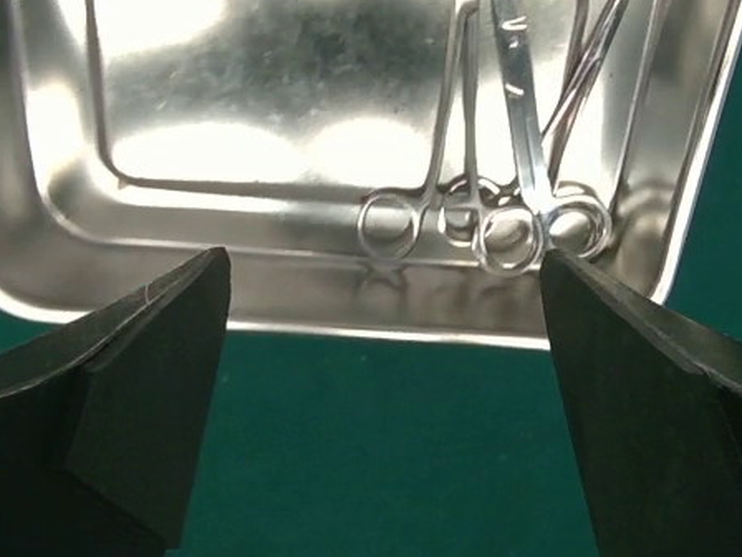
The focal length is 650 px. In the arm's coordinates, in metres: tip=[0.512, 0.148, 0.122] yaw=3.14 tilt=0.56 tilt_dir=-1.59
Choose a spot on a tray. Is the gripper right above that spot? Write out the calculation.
Tray: at (176, 10)
Going straight down, the gripper lands at: (385, 151)
Error right in the picture: about -0.072 m
Error up in the picture: about 0.051 m
Picture right, in the arm's axes = (cos(yaw), sin(yaw)) = (cos(3.14), sin(3.14)) = (-1.000, 0.002)
Picture up, in the arm's axes = (-sin(yaw), cos(yaw)) = (-0.002, -1.000)
Move = error right * picture right + error up * picture up = -0.072 * (-1.000, 0.002) + 0.051 * (-0.002, -1.000) = (0.072, -0.051) m
Target = tip + move = (0.512, 0.148) + (0.072, -0.051) = (0.584, 0.097) m
Distance to move = sqrt(0.072^2 + (-0.051)^2) = 0.088 m
Lined up (within 0.02 m)? 0.088 >= 0.02, so no
